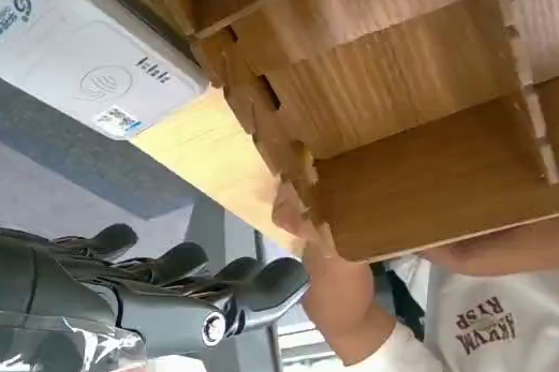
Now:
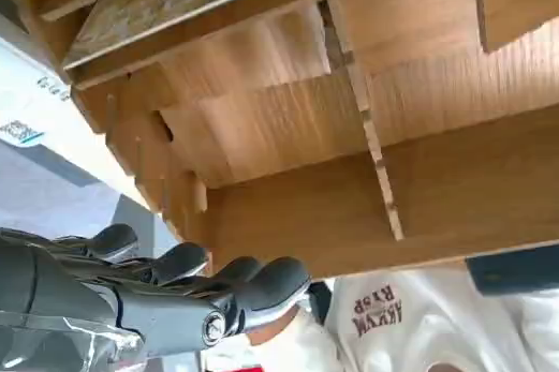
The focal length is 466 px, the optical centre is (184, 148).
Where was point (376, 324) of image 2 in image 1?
[486, 340]
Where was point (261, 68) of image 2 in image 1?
[379, 3]
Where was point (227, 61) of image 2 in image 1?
[343, 0]
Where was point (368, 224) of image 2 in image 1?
[510, 173]
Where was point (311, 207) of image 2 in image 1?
[438, 164]
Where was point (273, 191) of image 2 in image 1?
[390, 153]
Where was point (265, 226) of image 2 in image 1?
[387, 189]
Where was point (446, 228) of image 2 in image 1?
out of view
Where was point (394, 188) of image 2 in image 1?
[535, 132]
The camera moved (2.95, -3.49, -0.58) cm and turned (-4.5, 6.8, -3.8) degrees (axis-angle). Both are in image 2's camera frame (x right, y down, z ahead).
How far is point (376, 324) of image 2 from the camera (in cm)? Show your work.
In image 1: (486, 340)
Lens distortion: small
Corrected for the turn = (486, 340) rotated by (4.5, -6.8, 3.8) degrees = (395, 304)
Disparity in y = 304 - 324 = -20 px
Pixels from centre = 304 - 148 = 156 px
Depth = (focal length * move down - pixels from centre * move ahead) / disparity = (466 * (-3.49) - 156 * (-0.58)) / (-20) = (-1626.34 - (-90.48)) / (-20) = -1535.86 / (-20) = 76.8 cm
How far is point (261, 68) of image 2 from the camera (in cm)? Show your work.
In image 1: (379, 3)
Lens distortion: small
Corrected for the turn = (379, 3) rotated by (4.5, -6.8, 3.8) degrees = (331, -20)
Disparity in y = -20 - 68 = -88 px
Pixels from centre = -20 - 148 = -168 px
Depth = (focal length * move down - pixels from centre * move ahead) / disparity = (466 * (-3.49) - (-168) * (-0.58)) / (-88) = (-1626.34 - 97.44) / (-88) = -1723.78 / (-88) = 19.6 cm
